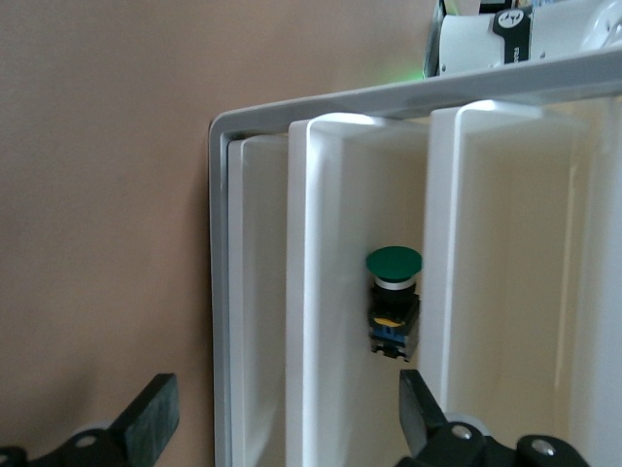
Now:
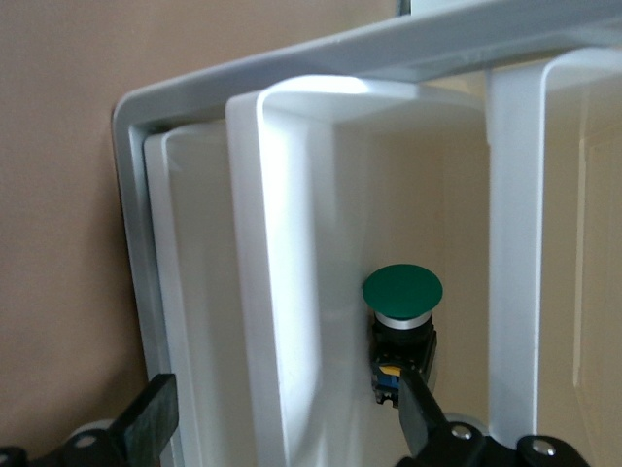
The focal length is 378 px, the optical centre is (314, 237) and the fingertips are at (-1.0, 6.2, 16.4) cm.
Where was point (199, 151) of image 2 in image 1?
[264, 154]
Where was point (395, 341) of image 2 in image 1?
[387, 300]
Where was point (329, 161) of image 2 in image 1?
[350, 167]
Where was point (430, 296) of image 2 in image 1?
[413, 265]
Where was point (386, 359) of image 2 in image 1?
[380, 313]
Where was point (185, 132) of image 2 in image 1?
[256, 140]
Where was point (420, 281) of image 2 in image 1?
[406, 256]
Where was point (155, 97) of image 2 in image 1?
[241, 117]
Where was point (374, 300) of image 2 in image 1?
[374, 267]
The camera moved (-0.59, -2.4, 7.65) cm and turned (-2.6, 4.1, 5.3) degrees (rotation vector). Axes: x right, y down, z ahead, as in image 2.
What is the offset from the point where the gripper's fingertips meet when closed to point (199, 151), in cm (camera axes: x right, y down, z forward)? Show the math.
Same point in image 1: (264, 154)
Lens distortion: small
Without the rotation = (264, 154) rotated by (2.6, -4.1, -5.3) degrees = (227, 141)
Parallax in x = 227 - 199 = 28 px
Pixels from centre = 227 - 314 = -87 px
Depth = (focal length * move right - pixels from centre * move ahead) / parallax = (378 * (-0.59) - (-87) * 7.65) / 28 = (-223.02 - (-665.55)) / 28 = 442.53 / 28 = 15.8 cm
Right of the camera = (x - centre x) * depth / focal length = (199 - 314) * 15.8 / 378 = -4.8 cm
Down from the camera = (y - centre y) * depth / focal length = (151 - 237) * 15.8 / 378 = -3.6 cm
Offset = (right, down, depth) - fingertips = (-4.8, -3.6, 15.8) - (-1.0, 6.2, 16.4) = (-3.8, -9.8, -0.6) cm
Is that point where the fingertips would close? no
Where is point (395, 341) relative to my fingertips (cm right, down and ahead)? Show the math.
Same point in image 1: (387, 300)
Lens distortion: small
Without the rotation = (387, 300) rotated by (2.6, -4.1, -5.3) degrees = (364, 276)
Parallax in y = 276 - 341 = -65 px
Pixels from centre = 276 - 237 = 39 px
Depth = (focal length * move down - pixels from centre * move ahead) / parallax = (378 * (-2.4) - 39 * 7.65) / (-65) = (-907.2 - 298.35) / (-65) = -1205.55 / (-65) = 18.5 cm
Right of the camera = (x - centre x) * depth / focal length = (395 - 314) * 18.5 / 378 = 4.0 cm
Down from the camera = (y - centre y) * depth / focal length = (341 - 237) * 18.5 / 378 = 5.1 cm
Offset = (right, down, depth) - fingertips = (4.0, 5.1, 18.5) - (-1.0, 6.2, 16.4) = (5.0, -1.1, 2.1) cm
Is that point where the fingertips would close? no
